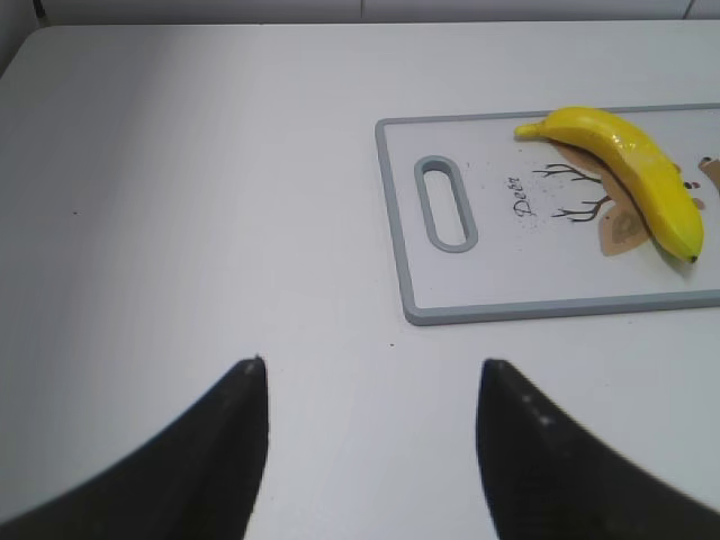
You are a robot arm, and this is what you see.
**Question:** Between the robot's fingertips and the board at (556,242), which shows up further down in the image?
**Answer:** The robot's fingertips.

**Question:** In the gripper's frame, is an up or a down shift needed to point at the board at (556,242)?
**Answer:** Down.

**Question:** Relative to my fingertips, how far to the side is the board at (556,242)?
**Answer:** 5.8 inches to the right.

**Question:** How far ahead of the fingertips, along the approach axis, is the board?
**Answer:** 12.3 inches.

